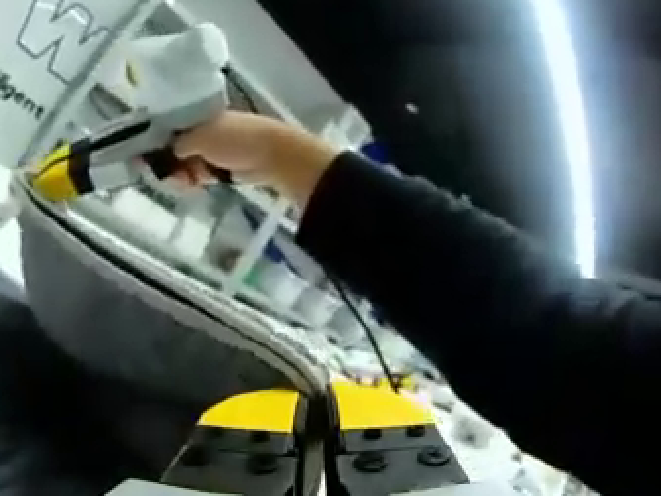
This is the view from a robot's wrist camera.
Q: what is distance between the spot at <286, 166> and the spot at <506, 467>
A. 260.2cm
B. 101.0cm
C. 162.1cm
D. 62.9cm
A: B
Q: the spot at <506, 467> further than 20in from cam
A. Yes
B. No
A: A
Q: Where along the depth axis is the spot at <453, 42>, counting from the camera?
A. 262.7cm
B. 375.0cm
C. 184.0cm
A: A
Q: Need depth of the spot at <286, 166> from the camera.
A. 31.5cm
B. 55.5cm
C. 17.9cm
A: A
